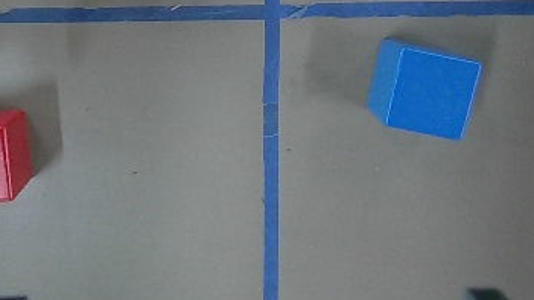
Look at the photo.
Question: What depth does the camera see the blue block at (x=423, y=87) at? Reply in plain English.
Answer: The range from the camera to the blue block at (x=423, y=87) is 42.2 cm.

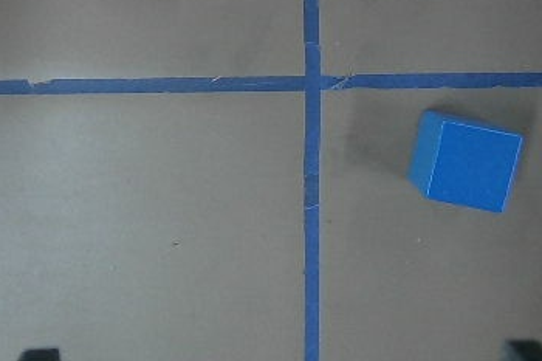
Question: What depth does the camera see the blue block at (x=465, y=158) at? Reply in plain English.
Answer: The range from the camera to the blue block at (x=465, y=158) is 42.8 cm.

